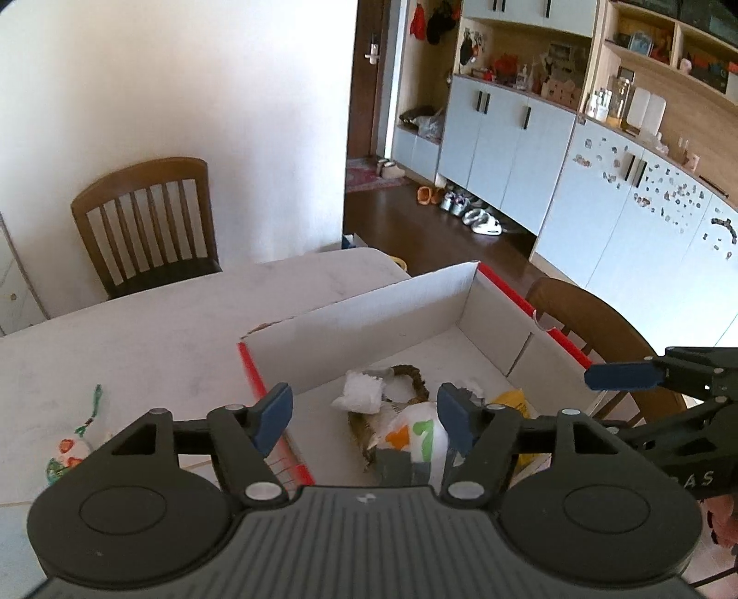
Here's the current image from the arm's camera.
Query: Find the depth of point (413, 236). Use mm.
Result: It's about 2125 millimeters away.
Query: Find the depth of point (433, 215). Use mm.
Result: It's about 2355 millimeters away.
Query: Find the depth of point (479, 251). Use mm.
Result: It's about 2055 millimeters away.
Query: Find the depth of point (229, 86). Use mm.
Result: It's about 842 millimeters away.
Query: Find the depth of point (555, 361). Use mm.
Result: It's about 323 millimeters away.
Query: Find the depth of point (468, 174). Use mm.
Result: It's about 2223 millimeters away.
